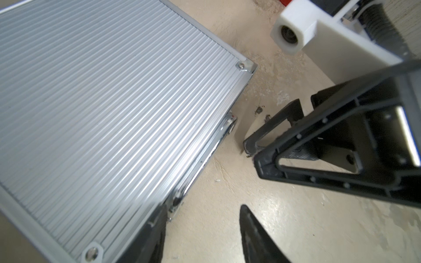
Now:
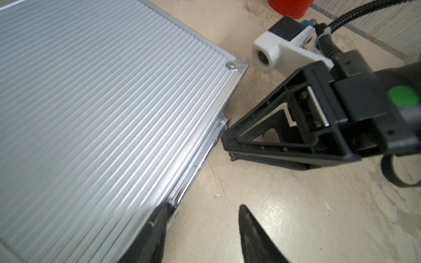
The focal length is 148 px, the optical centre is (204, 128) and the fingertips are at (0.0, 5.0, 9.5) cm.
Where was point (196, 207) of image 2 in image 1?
[198, 189]
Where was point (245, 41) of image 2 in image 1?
[252, 35]
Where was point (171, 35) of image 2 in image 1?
[180, 30]
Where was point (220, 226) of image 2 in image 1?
[220, 208]
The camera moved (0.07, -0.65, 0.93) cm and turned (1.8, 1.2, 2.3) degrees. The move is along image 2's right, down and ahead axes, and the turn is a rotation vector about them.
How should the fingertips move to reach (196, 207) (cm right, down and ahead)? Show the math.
Same point in image 1: (198, 189)
Lens distortion: small, but non-square pixels can throw off triangulation
Depth ≈ 14.7 cm
Right of the camera ≈ -0.8 cm
Down from the camera ≈ 7.4 cm
From the fingertips = (right, down, depth) - fingertips = (-0.8, 7.4, 14.7) - (0.0, 5.0, 9.5) = (-0.8, 2.4, 5.2) cm
Is that point where the fingertips would close? no
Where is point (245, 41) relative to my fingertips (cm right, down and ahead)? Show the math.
Same point in image 1: (252, 35)
Lens distortion: small
With the camera's turn undone = (252, 35) rotated by (-1.8, -1.2, -2.3) degrees = (244, 40)
Shift in x = 244 - 245 = -1 px, too small to triangulate
Depth ≈ 25.1 cm
Right of the camera ≈ 6.9 cm
Down from the camera ≈ -13.9 cm
From the fingertips = (right, down, depth) - fingertips = (6.9, -13.9, 25.1) - (0.0, 5.0, 9.5) = (6.9, -18.9, 15.6) cm
Is that point where the fingertips would close? no
